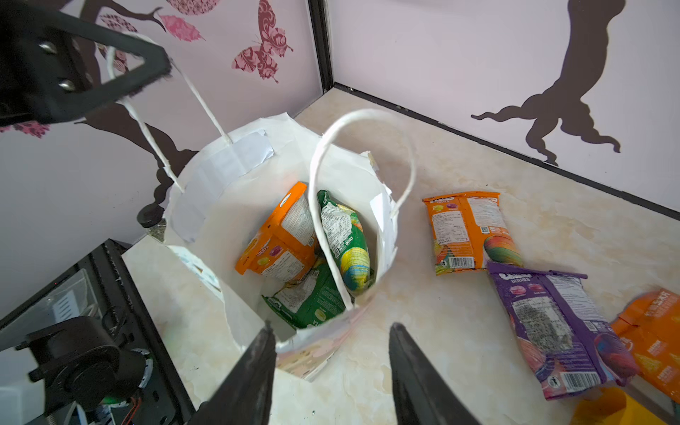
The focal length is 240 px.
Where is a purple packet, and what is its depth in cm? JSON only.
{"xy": [551, 319], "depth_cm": 30.3}
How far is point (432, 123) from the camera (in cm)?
62.5
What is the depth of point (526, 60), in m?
0.447
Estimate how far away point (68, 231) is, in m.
0.495
